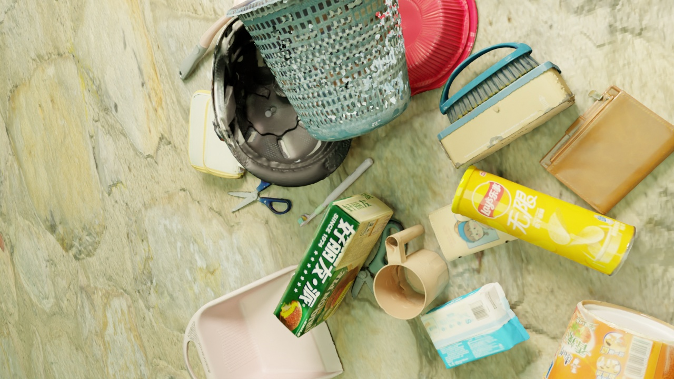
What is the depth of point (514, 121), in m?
0.61
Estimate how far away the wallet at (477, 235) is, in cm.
71.9
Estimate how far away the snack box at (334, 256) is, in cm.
78.7
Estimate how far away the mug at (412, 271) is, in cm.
73.7
